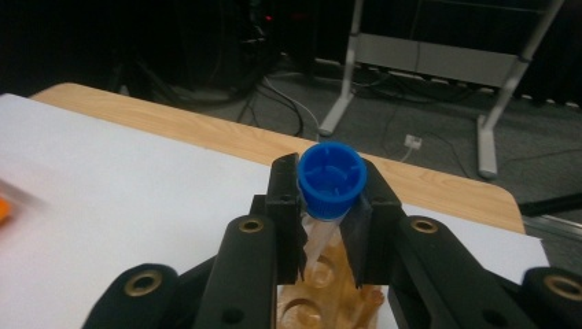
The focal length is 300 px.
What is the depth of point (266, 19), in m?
1.920
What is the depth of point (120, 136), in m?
0.425
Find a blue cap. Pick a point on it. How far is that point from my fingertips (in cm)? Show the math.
Where the fingertips would meet: pixel (314, 187), depth ≈ 11.2 cm
Blue cap: pixel (332, 173), depth ≈ 9.0 cm
Ahead = object depth - fingertip depth = 9.0 - 11.2 = -2.2 cm
Right of the fingertips ≈ 0.4 cm
Down from the fingertips ≈ -0.6 cm
Total distance = √(ahead² + right² + down²) = √((-2.2)² + 0.4² + (-0.6)²) = 2.3 cm
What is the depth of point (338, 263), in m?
0.189
